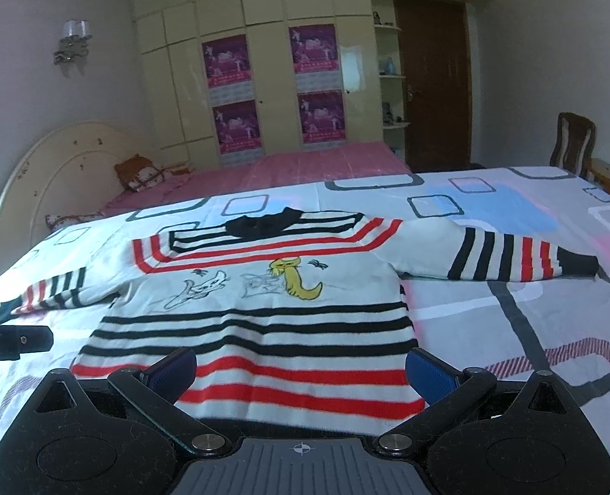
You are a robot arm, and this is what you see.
When the spot at (x=547, y=141) and the spot at (x=71, y=219) are compared by camera distance, the farther is the spot at (x=547, y=141).
Comparing the spot at (x=468, y=48) with the spot at (x=483, y=324), the nearer to the camera is the spot at (x=483, y=324).
By my estimate, the spot at (x=188, y=236) is 0.62 m from the camera.
The spot at (x=236, y=164) has a depth from the camera of 2.78 m.
From the viewpoint of this photo, the spot at (x=457, y=124) is 3.12 m away.
Measured point to point, the spot at (x=547, y=141) and the spot at (x=468, y=48) are 1.53 m apart.
